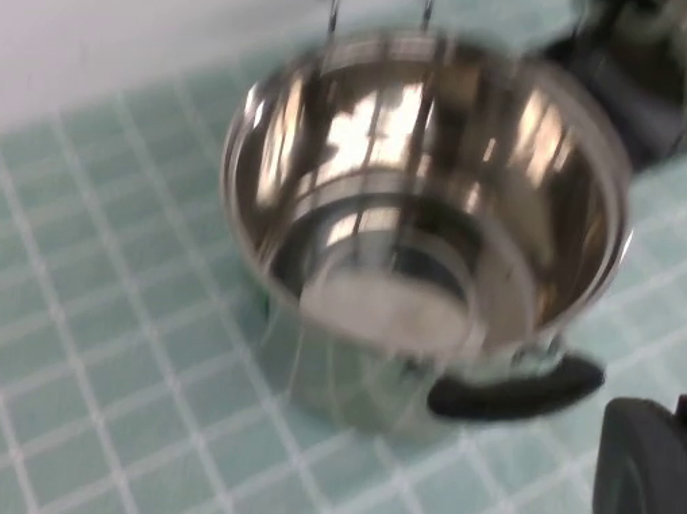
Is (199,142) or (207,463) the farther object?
(199,142)

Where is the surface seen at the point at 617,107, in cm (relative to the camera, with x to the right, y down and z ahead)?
(23.7, -13.0, 70.9)

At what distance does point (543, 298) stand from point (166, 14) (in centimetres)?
34.9

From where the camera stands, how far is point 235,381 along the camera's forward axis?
1.784 feet

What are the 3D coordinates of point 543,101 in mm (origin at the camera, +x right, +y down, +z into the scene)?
(129, -100, 527)

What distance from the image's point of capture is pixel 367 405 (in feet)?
1.500

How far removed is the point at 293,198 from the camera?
57.3 centimetres

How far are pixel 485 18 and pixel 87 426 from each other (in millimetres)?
511

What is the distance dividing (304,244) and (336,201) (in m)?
0.041

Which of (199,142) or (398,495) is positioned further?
(199,142)

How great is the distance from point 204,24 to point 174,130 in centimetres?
8.9

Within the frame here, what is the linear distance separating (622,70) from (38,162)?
1.553 ft

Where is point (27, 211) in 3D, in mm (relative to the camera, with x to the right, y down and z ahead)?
(-237, -35, 615)

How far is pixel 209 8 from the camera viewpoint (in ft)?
2.080

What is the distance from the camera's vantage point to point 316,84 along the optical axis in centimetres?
52.3

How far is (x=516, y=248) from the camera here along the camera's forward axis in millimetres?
583

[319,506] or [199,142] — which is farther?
[199,142]

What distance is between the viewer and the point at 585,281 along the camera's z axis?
468mm

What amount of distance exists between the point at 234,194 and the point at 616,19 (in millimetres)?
353

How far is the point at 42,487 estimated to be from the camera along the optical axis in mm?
492

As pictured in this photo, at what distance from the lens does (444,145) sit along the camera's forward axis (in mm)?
582
